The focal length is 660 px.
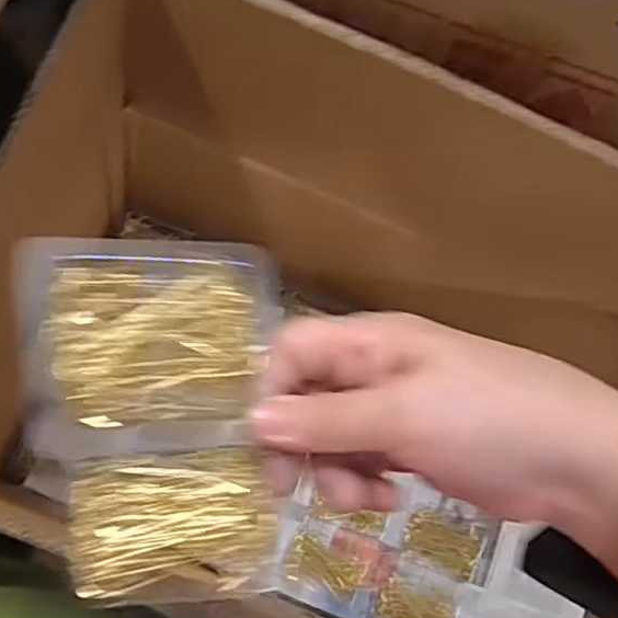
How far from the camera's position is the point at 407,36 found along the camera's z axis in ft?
1.819

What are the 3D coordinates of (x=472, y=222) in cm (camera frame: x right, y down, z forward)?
(12.4, -5.9, 59.9)

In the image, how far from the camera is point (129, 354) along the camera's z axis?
22.5 cm

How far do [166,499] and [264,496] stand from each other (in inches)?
1.47

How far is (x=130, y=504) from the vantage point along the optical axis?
0.230 metres

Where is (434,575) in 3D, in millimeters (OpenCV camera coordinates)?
(121, 267, 642)

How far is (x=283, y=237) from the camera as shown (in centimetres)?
63.6

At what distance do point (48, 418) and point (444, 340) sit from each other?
0.135 m

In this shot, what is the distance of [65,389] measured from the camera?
8.33 inches

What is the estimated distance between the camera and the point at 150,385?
229 millimetres

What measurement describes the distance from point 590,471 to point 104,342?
0.161 meters

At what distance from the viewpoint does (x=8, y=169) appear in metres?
0.351

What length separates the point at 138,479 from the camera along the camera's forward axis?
0.233 m

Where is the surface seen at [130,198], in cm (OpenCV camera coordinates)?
(-17.6, -9.9, 65.4)

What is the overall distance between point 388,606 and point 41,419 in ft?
1.647

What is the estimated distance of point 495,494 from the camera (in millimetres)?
239

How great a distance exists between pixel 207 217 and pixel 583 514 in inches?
18.71
